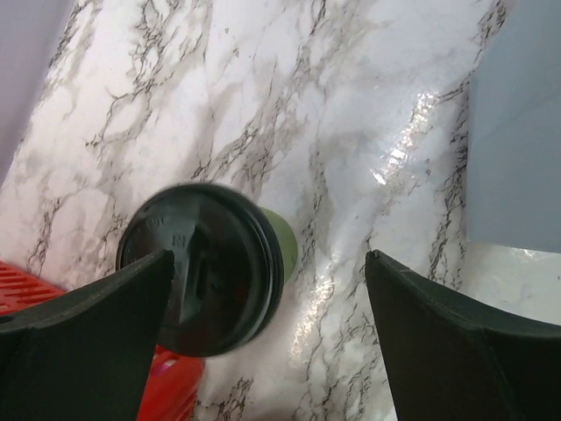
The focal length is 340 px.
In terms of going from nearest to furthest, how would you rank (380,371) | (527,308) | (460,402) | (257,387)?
(460,402) < (527,308) < (380,371) < (257,387)

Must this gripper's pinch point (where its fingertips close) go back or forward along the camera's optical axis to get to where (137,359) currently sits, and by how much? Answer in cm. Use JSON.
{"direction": "back", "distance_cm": 3.5}

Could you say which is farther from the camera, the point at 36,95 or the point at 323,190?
the point at 36,95

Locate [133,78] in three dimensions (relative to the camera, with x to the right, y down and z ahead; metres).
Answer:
(-0.137, -0.125, 0.312)

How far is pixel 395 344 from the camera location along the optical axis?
0.364ft

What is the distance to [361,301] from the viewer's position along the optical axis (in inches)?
10.19

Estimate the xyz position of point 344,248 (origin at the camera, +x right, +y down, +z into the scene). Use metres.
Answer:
(0.047, 0.026, 0.262)

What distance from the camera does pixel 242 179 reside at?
0.284 metres

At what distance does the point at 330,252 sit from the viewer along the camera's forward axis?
26.5cm

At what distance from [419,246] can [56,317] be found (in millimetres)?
226

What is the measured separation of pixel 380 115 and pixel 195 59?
0.165 metres

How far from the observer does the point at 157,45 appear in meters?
0.305

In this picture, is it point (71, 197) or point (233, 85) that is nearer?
point (233, 85)

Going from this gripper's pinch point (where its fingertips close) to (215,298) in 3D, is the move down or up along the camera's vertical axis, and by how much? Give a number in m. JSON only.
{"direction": "down", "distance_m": 0.021}

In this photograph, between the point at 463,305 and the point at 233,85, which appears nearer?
the point at 463,305

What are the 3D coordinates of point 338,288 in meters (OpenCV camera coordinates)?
(0.043, 0.057, 0.264)

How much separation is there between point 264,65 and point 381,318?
225mm

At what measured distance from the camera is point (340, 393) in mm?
265

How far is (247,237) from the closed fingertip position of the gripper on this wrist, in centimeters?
1.4

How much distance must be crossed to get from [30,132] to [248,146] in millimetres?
243

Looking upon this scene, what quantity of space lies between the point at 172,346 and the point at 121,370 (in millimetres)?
67

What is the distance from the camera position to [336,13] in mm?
260

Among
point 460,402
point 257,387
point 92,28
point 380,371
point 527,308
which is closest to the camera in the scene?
point 460,402

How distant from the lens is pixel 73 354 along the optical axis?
0.080m

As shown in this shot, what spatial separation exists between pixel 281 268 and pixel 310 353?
5.66 inches

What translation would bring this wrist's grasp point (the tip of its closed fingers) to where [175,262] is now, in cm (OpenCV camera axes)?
(-4.5, 0.4, 1.4)

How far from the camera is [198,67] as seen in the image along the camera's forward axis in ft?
0.964
